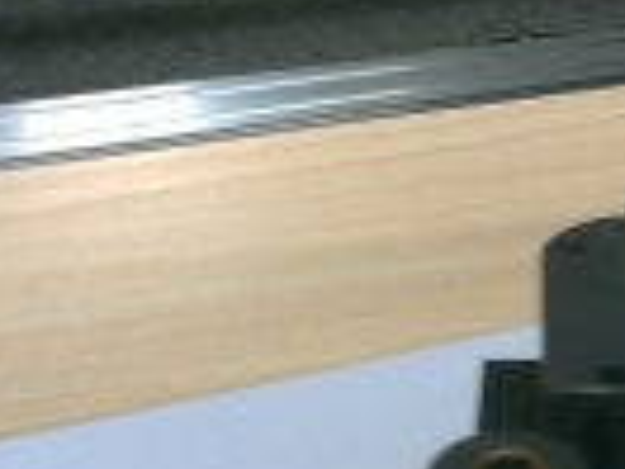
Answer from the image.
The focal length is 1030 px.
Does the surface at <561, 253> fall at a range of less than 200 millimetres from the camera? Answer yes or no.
yes
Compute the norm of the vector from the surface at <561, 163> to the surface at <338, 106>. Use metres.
0.924 metres
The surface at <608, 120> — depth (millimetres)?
334 millimetres
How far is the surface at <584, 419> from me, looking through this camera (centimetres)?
7.5 centimetres
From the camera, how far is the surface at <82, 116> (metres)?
1.214 metres
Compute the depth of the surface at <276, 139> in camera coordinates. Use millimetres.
328 millimetres
